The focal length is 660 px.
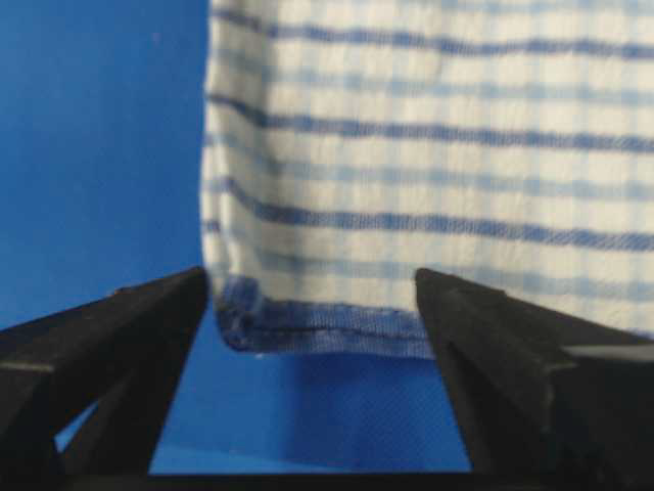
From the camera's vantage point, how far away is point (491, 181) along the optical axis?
0.605 feet

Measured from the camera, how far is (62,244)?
20.6 cm

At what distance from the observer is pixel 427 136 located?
188 mm

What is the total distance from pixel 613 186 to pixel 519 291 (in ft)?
0.126

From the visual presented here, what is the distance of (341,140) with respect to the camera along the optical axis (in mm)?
189

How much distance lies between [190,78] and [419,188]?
83mm

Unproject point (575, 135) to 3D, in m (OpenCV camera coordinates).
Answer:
(0.070, -0.033, 0.184)

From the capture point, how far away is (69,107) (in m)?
0.213

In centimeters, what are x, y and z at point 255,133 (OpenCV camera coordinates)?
(-1.9, -3.4, 18.8)

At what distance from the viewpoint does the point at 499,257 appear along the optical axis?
7.11 inches

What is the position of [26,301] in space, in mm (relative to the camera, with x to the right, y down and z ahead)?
(-91, 14, 204)

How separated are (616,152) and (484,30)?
5.1 centimetres

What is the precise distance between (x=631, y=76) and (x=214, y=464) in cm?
16.1

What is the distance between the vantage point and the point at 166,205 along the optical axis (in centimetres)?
20.5

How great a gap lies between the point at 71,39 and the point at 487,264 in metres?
0.151

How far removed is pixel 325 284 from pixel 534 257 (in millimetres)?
57

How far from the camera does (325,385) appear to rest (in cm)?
19.3

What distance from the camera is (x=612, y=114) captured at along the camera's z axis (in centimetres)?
18.4
